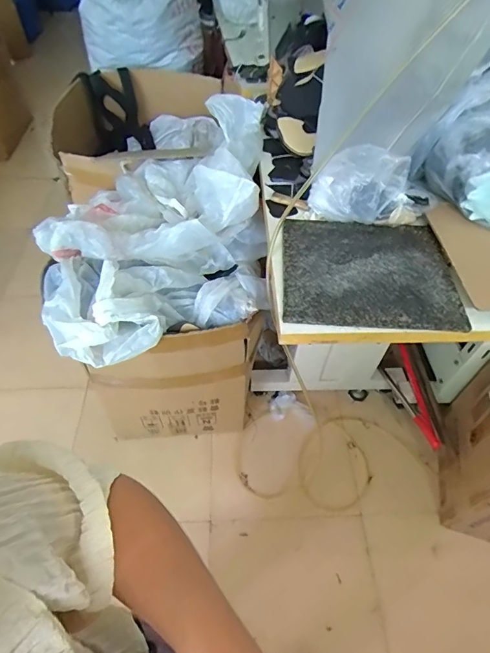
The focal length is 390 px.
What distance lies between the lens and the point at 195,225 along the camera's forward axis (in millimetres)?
1028

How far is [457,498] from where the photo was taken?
118.4cm

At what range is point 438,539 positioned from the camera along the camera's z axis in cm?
120.9

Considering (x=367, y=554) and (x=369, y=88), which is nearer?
(x=369, y=88)

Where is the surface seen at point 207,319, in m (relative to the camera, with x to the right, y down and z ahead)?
(-0.098, -0.018, 1.033)

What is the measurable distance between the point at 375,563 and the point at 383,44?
136.8 cm

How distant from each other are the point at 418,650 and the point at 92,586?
1.188m

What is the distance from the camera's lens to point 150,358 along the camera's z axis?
1036 millimetres

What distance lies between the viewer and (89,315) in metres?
0.897

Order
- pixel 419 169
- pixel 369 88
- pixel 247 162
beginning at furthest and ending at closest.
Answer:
1. pixel 247 162
2. pixel 419 169
3. pixel 369 88

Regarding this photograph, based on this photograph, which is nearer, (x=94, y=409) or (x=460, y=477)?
(x=460, y=477)

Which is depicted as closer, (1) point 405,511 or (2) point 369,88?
(2) point 369,88

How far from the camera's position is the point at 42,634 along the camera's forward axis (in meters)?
0.202

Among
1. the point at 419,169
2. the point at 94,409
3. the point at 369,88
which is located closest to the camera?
the point at 369,88

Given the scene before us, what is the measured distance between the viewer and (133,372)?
1.085 m

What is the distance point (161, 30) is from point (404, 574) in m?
2.255

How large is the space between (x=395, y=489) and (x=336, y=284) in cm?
85.2

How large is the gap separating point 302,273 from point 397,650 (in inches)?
41.34

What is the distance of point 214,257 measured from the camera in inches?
45.41

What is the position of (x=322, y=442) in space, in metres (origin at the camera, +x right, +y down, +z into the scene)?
(0.273, 0.410, 1.384)

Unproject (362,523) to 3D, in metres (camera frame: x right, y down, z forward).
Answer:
(0.371, 0.623, 1.240)

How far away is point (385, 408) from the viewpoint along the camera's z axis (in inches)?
59.51

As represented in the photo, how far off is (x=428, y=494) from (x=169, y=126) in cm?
176.7
